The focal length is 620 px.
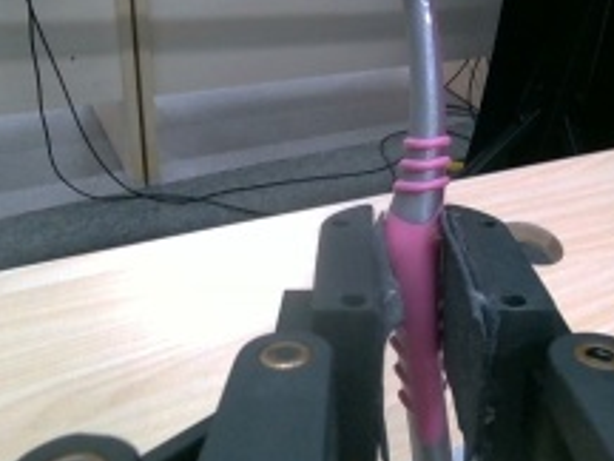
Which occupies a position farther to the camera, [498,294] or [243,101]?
[243,101]

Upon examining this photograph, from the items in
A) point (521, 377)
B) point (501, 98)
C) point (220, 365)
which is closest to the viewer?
point (521, 377)

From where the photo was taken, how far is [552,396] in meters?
0.069

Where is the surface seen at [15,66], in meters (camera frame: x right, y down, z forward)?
(-0.577, -0.326, 1.261)

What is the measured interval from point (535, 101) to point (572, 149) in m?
0.149

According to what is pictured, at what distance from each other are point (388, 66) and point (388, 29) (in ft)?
0.368

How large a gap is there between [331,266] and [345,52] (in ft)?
5.302

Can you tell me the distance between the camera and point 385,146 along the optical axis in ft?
6.165

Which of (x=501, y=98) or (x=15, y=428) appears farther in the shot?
(x=501, y=98)

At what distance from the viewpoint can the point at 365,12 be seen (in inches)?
62.28

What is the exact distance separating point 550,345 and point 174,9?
1400 mm

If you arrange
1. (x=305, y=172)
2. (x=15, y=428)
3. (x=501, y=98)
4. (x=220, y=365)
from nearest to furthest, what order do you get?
1. (x=15, y=428)
2. (x=220, y=365)
3. (x=501, y=98)
4. (x=305, y=172)

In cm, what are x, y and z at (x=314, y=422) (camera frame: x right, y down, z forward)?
(0.1, 1.9, 6.1)

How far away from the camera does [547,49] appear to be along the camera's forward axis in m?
1.401

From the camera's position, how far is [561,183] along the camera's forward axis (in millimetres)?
498

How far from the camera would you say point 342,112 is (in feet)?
6.236

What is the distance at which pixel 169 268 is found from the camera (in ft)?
1.235

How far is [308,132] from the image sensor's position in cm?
187.5

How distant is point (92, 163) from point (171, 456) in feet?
5.158

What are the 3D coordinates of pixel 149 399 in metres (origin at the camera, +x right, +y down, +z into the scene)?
(-0.075, 0.081, 0.302)

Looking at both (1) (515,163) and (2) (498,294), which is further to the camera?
(1) (515,163)

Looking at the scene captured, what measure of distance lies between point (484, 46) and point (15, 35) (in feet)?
4.252

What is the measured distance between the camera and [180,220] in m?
1.498
